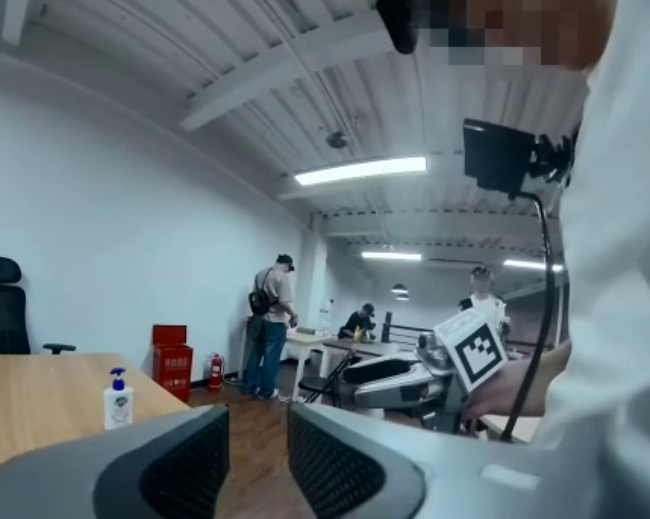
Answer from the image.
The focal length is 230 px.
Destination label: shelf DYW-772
Question: what is distance of the bottle @ (115, 401) to the camera
Answer: ~0.8 ft

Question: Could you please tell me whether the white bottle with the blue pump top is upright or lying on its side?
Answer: The bottle is standing upright.

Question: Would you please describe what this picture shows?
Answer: A wide view of an indoor workspace shows a person close to the camera on the right, several people around tables in the background, and a wooden table on the left with a pump bottle on it.

Question: If I'm looking through this camera, how far away is the spot at pixel (297, 276)?
Answer: ~12.0 ft

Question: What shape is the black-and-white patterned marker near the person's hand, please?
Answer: Roughly square

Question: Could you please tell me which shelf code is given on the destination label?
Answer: DYW-772

